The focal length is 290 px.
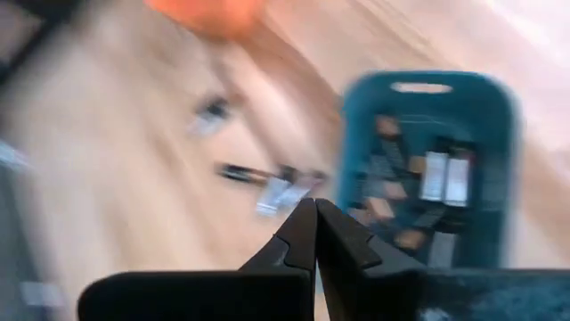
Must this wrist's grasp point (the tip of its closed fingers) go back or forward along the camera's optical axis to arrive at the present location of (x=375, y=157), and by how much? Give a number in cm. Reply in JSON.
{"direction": "forward", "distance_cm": 13.1}

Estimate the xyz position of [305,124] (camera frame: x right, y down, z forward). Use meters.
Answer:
(0.014, -0.034, 0.266)

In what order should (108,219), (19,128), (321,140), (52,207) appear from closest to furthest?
(321,140)
(108,219)
(52,207)
(19,128)

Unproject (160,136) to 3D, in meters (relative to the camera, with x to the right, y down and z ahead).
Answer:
(-0.144, -0.028, 0.323)

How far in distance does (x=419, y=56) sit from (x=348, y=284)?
9.10 inches

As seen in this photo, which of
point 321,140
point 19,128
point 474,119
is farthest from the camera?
point 19,128

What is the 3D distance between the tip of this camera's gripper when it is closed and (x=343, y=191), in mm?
129

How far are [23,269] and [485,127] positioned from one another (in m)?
0.531

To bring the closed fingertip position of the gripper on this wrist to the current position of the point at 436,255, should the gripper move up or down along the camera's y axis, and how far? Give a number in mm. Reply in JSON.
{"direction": "down", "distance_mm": 51}

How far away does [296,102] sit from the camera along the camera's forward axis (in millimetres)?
272

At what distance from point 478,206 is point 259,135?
0.624 feet

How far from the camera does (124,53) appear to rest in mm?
366

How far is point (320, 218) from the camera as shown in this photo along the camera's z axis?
0.088 metres

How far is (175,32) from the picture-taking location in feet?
1.118

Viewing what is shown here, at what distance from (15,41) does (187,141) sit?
1.165 ft

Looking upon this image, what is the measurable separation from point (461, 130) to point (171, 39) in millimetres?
321

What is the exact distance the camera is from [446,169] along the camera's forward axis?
0.221 m

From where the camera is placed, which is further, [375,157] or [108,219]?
[108,219]

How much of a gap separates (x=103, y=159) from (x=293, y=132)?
0.800ft

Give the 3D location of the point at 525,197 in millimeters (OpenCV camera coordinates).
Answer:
(166, 25, 201)

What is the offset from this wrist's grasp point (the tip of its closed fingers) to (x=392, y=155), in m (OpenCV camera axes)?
(0.073, -0.023, 0.126)

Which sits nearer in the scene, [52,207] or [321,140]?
[321,140]

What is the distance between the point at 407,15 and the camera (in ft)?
0.817

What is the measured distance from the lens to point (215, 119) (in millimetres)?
302

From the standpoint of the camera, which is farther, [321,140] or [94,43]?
[94,43]

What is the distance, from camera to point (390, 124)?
0.788ft

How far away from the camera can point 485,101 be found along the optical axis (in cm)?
18.8
